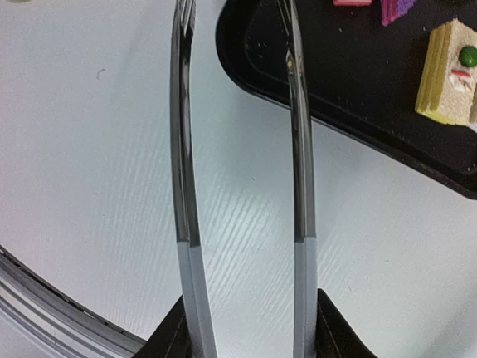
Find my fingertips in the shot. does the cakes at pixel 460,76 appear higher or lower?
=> Higher.
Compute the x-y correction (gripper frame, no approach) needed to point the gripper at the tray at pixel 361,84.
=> Right by 74 millimeters / up by 54 millimeters.
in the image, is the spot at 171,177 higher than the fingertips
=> Yes.
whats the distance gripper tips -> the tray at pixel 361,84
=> 152 millimeters.
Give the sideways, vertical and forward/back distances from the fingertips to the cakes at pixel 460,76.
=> Right by 125 millimeters / up by 72 millimeters / forward by 83 millimeters.
